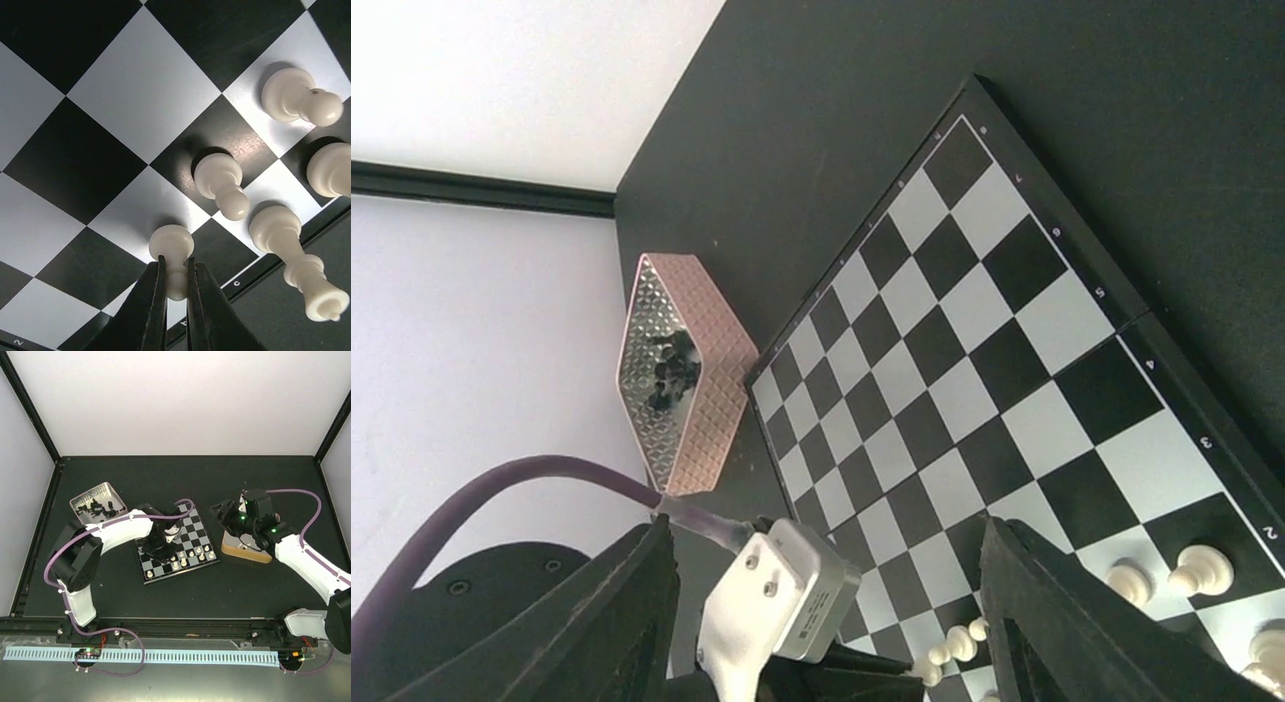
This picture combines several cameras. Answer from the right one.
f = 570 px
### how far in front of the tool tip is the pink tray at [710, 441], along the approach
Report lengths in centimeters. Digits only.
33.9

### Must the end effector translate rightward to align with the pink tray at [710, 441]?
no

